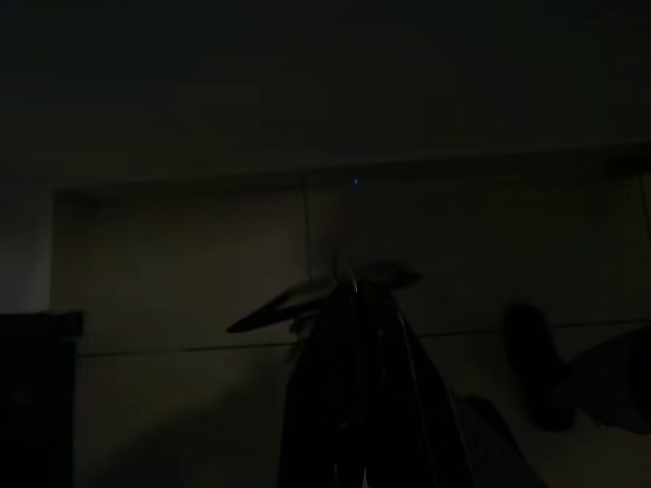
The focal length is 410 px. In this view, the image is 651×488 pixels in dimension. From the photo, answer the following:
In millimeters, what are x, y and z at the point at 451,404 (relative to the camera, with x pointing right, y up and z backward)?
(22, -27, -70)

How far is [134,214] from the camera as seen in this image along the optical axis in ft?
2.489

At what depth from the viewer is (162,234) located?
755 mm

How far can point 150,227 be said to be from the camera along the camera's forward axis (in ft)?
2.484

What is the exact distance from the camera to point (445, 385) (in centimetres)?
7.3

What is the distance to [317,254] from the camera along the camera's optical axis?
66.6cm

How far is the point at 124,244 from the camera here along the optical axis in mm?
750

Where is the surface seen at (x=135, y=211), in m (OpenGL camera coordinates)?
(-0.351, 0.065, -0.759)

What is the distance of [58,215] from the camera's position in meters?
0.674

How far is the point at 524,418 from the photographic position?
585mm

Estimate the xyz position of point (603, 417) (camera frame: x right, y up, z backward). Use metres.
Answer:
(0.268, -0.163, -0.384)

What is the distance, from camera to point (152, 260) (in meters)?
0.751
